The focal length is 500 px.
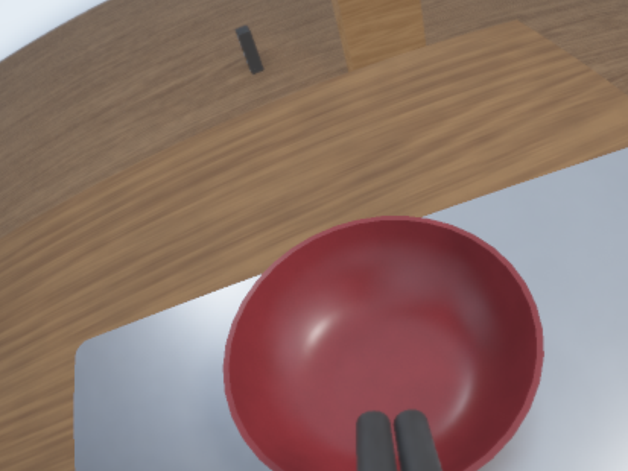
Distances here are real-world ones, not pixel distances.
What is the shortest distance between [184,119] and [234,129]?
168.1 centimetres

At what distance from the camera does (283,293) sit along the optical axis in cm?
25.7

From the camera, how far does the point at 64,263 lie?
14.71 inches

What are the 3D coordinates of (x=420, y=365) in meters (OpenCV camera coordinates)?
(0.052, 0.064, 0.238)

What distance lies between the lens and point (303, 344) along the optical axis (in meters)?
0.256

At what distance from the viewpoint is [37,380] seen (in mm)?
303

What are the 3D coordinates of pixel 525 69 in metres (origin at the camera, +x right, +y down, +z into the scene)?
(0.177, -0.146, 0.388)

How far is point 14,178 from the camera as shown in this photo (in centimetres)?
215.6

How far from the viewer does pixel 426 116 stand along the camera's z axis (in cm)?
37.3

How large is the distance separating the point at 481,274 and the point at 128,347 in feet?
0.708

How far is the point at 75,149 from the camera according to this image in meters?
2.124

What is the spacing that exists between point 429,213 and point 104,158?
1954 millimetres

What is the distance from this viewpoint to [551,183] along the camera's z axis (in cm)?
29.7

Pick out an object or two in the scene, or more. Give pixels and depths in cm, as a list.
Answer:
- bowl (382, 350): 24.9 cm
